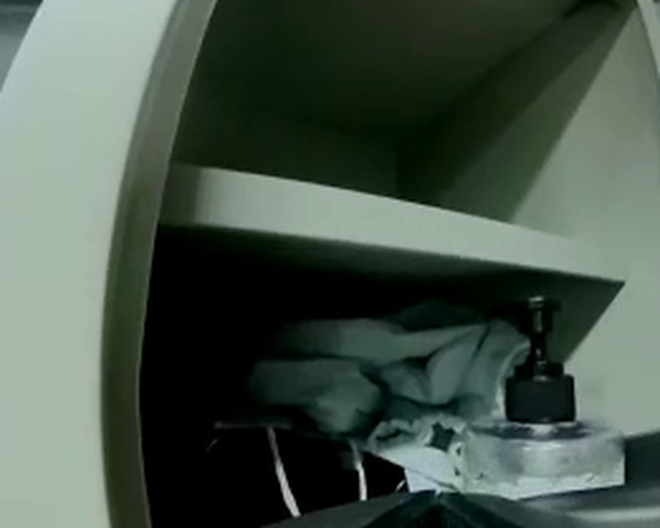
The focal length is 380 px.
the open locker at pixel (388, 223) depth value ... 0.15 meters
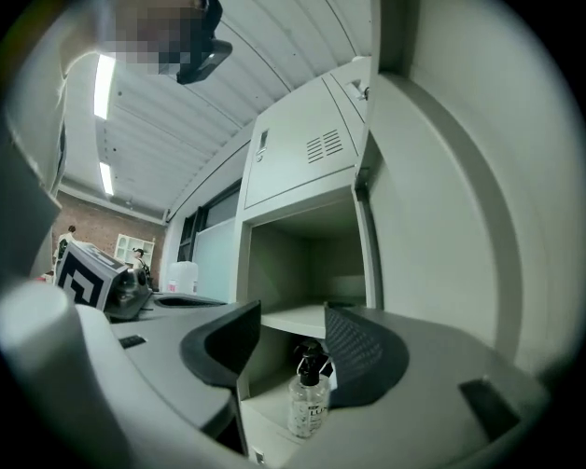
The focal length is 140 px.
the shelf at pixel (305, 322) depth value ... 0.24 meters
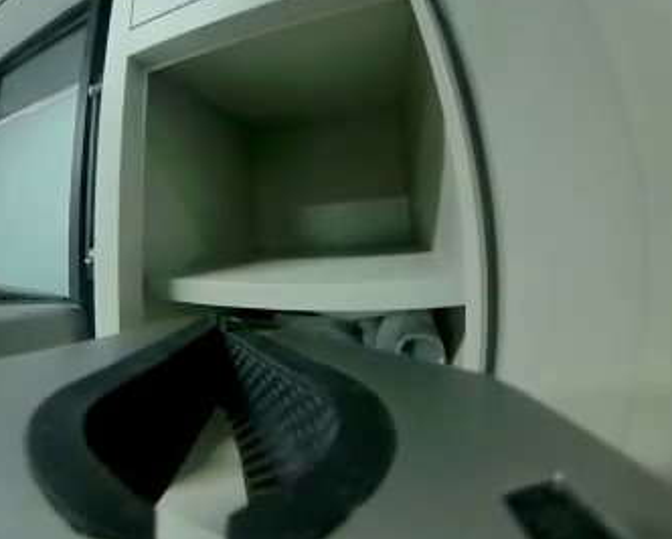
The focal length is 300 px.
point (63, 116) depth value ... 0.95 meters
